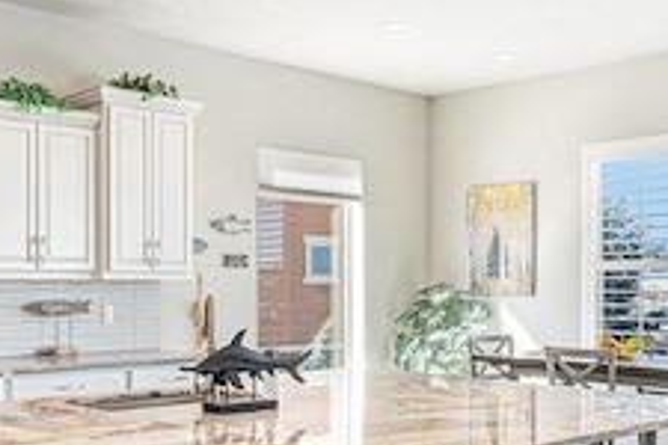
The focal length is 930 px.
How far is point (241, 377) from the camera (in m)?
2.95
